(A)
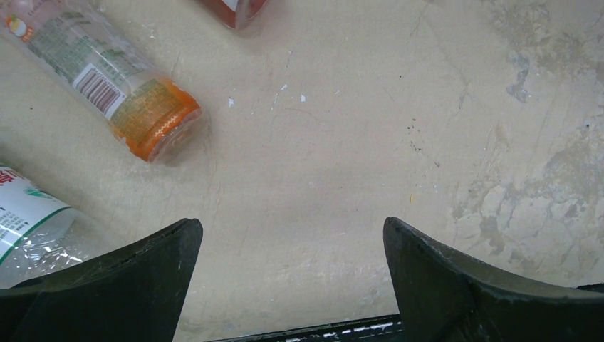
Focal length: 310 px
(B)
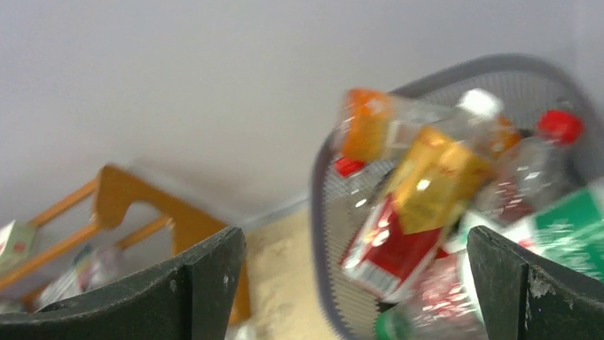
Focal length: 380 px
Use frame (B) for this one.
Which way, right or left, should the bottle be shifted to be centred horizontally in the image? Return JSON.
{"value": "left"}
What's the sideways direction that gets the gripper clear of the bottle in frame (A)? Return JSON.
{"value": "right"}
